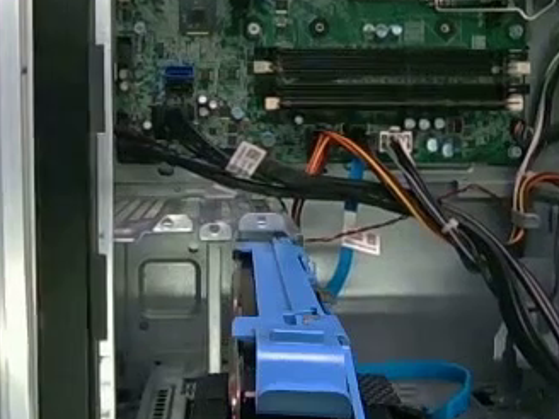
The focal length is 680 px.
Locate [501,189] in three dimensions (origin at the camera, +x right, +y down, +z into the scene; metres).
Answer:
(0.135, -0.013, 0.419)

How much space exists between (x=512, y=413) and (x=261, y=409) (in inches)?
13.16

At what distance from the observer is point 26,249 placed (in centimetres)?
41.2

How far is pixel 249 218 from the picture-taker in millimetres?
274

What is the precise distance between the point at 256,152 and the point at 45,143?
11.4 centimetres

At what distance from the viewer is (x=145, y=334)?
1.369 ft

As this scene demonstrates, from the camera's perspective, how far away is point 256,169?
12.98 inches

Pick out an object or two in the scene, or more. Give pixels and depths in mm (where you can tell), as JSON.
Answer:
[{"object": "disk", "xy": [300, 387], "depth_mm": 131}, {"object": "cables", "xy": [438, 215]}]

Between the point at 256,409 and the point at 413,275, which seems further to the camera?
the point at 413,275

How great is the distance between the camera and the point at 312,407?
0.131 meters

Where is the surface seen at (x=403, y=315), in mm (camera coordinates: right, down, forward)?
(77, 66, 437)

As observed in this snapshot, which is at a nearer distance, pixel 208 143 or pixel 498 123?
pixel 208 143

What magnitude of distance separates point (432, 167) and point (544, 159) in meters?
0.071

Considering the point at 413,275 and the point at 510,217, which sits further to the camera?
the point at 413,275

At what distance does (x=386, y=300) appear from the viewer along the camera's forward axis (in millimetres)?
435

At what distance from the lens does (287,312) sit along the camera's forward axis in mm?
170

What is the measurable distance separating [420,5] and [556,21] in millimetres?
89

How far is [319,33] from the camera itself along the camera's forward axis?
1.280ft
